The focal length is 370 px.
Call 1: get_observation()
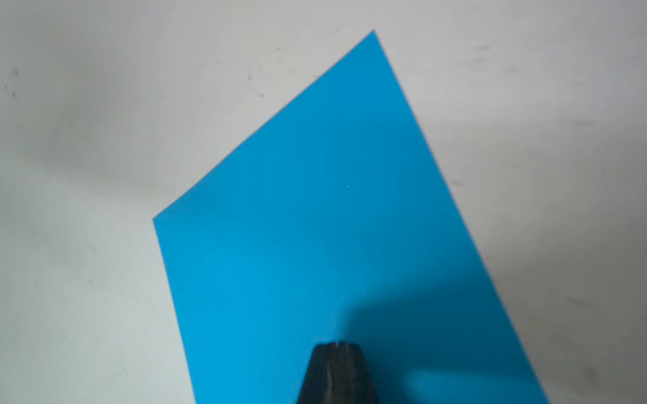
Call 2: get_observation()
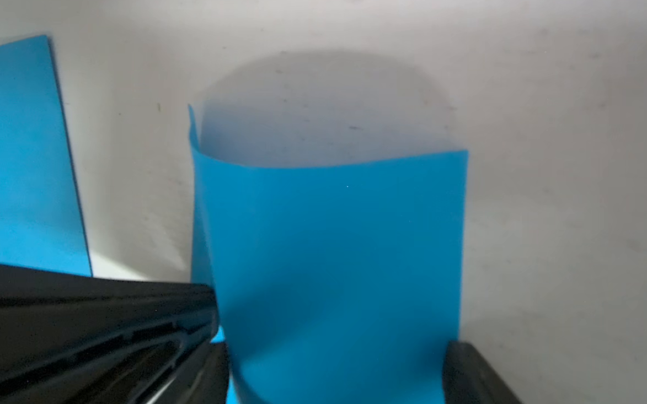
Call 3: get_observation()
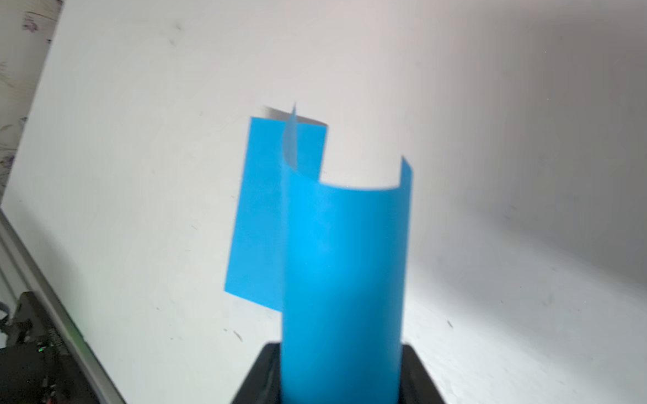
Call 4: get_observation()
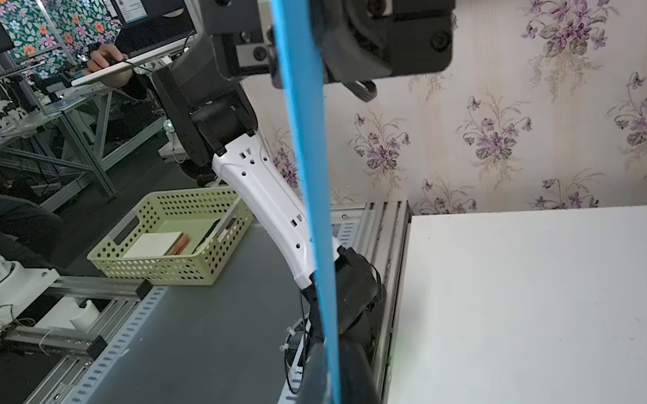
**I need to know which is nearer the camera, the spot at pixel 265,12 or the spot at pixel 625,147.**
The spot at pixel 265,12.

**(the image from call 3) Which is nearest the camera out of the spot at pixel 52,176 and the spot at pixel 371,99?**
The spot at pixel 371,99.

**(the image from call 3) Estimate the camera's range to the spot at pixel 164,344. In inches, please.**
12.7 inches.

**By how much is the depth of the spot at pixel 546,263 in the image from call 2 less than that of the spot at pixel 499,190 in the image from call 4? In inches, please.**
24.7 inches.

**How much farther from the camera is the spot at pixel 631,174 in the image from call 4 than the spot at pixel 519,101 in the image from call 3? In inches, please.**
17.4 inches.

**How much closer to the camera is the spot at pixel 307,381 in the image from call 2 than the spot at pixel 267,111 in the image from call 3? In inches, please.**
6.7 inches.

